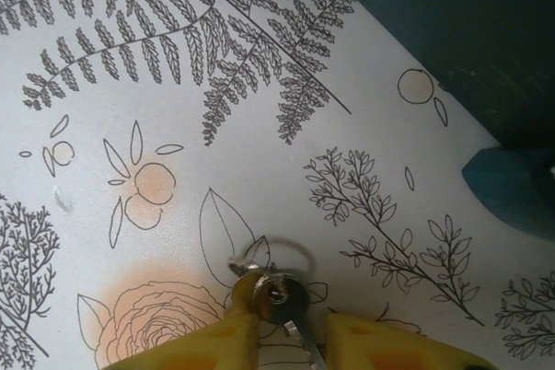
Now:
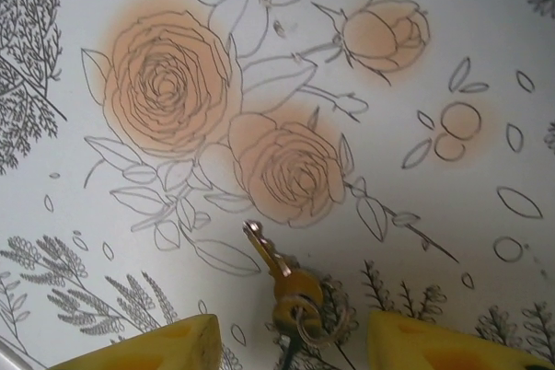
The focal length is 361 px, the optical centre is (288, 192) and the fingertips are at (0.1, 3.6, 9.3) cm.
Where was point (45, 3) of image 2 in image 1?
[41, 242]
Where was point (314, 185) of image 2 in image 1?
out of view
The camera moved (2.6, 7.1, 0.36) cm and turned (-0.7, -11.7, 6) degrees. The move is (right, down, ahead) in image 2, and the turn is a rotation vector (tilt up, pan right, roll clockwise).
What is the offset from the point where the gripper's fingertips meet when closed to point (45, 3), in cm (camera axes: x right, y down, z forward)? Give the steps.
Match in image 1: (41, 242)
Lens distortion: small
Corrected for the turn = (41, 242) rotated by (0.7, 11.7, -6) degrees = (143, 252)
Shift in y = 252 - 3 = 249 px
Pixels from centre = 252 - 192 = 60 px
Depth = (focal length * move down - pixels from centre * move ahead) / shift = (361 * 7.1 - 60 * 0.36) / 249 = (2563.1 - 21.6) / 249 = 2541.5 / 249 = 10.2 cm
Right of the camera = (x - centre x) * depth / focal length = (45 - 288) * 10.2 / 361 = -6.9 cm
Down from the camera = (y - centre y) * depth / focal length = (3 - 192) * 10.2 / 361 = -5.3 cm
From the fingertips = (right, down, depth) - fingertips = (-6.9, -5.3, 10.2) - (0.1, 3.6, 9.3) = (-7.0, -8.9, 0.9) cm
Between the fingers? no
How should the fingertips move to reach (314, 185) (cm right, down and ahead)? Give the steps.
Match in image 1: out of view, so can't triangulate
Depth by eye ≈ 9.2 cm
Right of the camera = (x - centre x) * depth / focal length = (314 - 288) * 9.2 / 361 = 0.7 cm
Down from the camera = (y - centre y) * depth / focal length = (185 - 192) * 9.2 / 361 = -0.2 cm
From the fingertips = (right, down, depth) - fingertips = (0.7, -0.2, 9.2) - (0.1, 3.6, 9.3) = (0.6, -3.8, -0.1) cm
Between the fingers? no
